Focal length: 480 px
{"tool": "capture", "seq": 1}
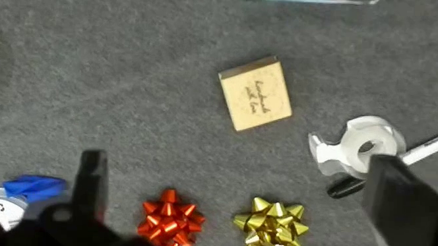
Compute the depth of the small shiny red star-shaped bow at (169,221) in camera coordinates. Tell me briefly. 471mm or so.
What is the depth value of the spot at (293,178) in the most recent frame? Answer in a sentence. It's roughly 494mm from the lens.
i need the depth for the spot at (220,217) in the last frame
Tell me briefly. Roughly 504mm.
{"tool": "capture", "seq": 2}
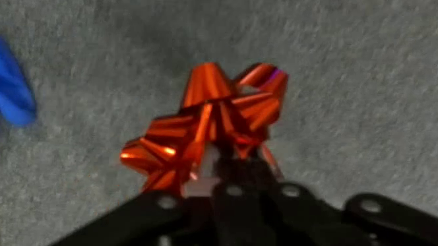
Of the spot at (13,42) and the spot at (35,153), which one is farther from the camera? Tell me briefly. the spot at (35,153)
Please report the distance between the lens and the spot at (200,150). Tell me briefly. 156mm from the camera.
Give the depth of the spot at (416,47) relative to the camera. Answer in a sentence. I'd say 238mm.
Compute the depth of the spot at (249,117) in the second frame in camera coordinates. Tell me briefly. Looks like 161mm.
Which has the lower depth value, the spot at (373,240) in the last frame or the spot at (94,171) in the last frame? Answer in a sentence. The spot at (373,240) in the last frame is nearer the lens.
